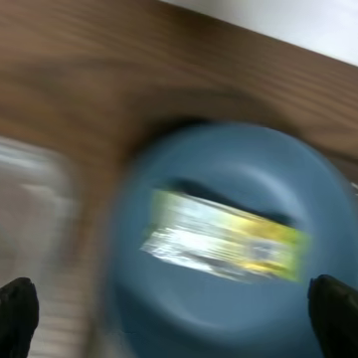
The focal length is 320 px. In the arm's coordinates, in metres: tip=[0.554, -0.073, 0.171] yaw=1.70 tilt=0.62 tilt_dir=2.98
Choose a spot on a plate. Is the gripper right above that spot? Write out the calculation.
Plate: at (249, 288)
Going straight down, the gripper lands at: (127, 249)
Error right in the image ~ 0.106 m
Error up in the image ~ -0.035 m
Image right, in the arm's axes = (cos(yaw), sin(yaw)) = (cos(1.70), sin(1.70)) = (-0.129, 0.992)
Image up, in the arm's axes = (-sin(yaw), cos(yaw)) = (-0.992, -0.129)
Move = error right * image right + error up * image up = 0.106 * (-0.129, 0.992) + (-0.035) * (-0.992, -0.129) = (0.021, 0.110) m
Target = tip + move = (0.554, -0.073) + (0.021, 0.110) = (0.575, 0.037) m
Length of the move = sqrt(0.021**2 + 0.110**2) = 0.112 m
Lined up (within 0.02 m)? 0.112 >= 0.02, so no
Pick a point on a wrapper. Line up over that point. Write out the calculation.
Wrapper: at (228, 234)
Going straight down, the gripper lands at: (127, 249)
Error right in the image ~ 0.077 m
Error up in the image ~ 0.012 m
Image right, in the arm's axes = (cos(yaw), sin(yaw)) = (cos(1.70), sin(1.70)) = (-0.129, 0.992)
Image up, in the arm's axes = (-sin(yaw), cos(yaw)) = (-0.992, -0.129)
Move = error right * image right + error up * image up = 0.077 * (-0.129, 0.992) + 0.012 * (-0.992, -0.129) = (-0.022, 0.075) m
Target = tip + move = (0.554, -0.073) + (-0.022, 0.075) = (0.532, 0.002) m
Length of the move = sqrt((-0.022)**2 + 0.075**2) = 0.078 m
Lined up before the move (within 0.02 m)? 0.078 >= 0.02, so no
